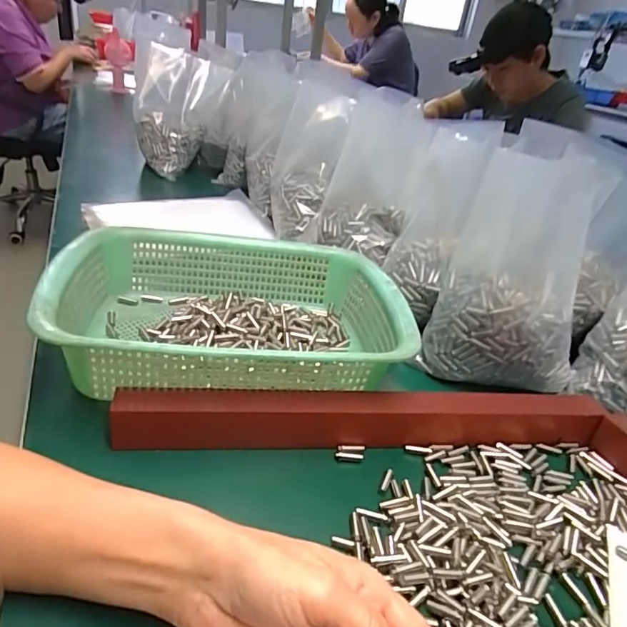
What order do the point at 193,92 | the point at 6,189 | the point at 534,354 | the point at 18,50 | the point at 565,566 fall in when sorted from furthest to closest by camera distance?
the point at 6,189 → the point at 18,50 → the point at 193,92 → the point at 534,354 → the point at 565,566

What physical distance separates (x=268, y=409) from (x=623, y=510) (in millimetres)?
274

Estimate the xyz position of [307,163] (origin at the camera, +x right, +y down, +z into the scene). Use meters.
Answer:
(-0.009, -0.226, 0.732)

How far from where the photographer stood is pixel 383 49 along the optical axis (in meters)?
2.252

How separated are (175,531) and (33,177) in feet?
8.601

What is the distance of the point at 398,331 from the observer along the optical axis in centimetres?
41.0

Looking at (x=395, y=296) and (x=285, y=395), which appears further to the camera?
(x=395, y=296)

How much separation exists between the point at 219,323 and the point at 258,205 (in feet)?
1.360

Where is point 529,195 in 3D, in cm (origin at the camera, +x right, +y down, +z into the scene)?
(19.9, -10.9, 44.8)

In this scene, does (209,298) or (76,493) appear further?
(209,298)

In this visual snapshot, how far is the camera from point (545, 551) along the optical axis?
322mm

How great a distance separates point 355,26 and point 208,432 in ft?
8.047

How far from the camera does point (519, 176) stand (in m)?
0.437

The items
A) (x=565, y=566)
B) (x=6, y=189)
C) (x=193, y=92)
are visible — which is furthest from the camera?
(x=6, y=189)

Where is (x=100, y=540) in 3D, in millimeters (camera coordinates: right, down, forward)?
(-104, 111, 236)

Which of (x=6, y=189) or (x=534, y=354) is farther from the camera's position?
(x=6, y=189)

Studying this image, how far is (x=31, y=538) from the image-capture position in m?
0.238

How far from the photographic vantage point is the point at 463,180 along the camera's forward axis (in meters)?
0.527

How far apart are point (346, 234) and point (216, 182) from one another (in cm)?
44.2

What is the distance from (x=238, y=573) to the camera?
213mm

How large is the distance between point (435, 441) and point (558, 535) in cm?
10.5

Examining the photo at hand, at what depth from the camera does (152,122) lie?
907 millimetres

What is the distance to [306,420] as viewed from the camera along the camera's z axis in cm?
36.3
